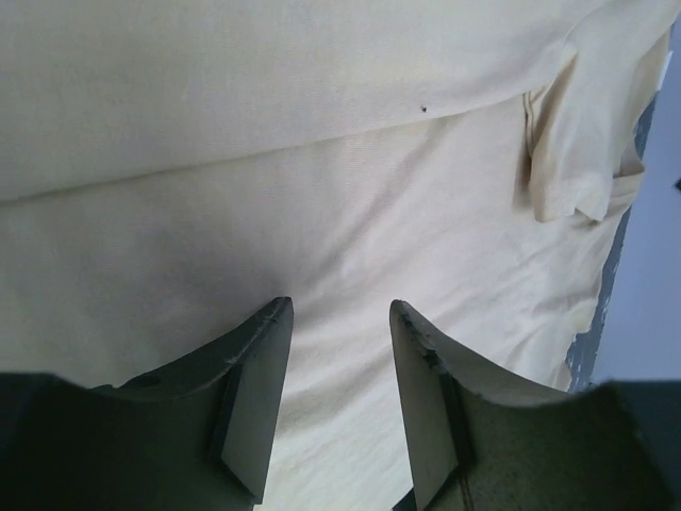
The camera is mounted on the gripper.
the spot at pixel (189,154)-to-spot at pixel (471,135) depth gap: 0.10 m.
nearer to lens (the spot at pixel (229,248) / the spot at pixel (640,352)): The spot at pixel (229,248).
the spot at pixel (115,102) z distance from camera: 0.10 m.
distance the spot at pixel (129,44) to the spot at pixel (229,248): 0.06 m.
